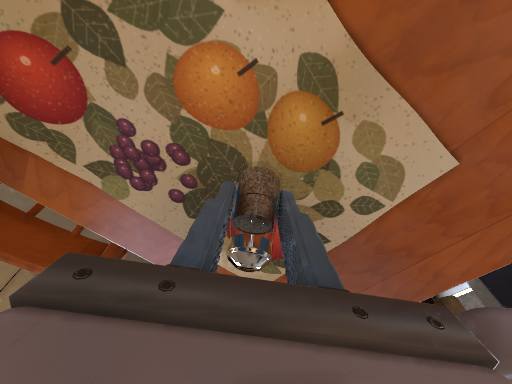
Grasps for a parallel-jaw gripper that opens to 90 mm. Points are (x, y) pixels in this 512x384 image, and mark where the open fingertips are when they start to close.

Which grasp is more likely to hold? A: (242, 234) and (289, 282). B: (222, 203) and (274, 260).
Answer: B

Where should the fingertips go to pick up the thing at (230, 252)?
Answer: [[222, 207], [280, 255]]

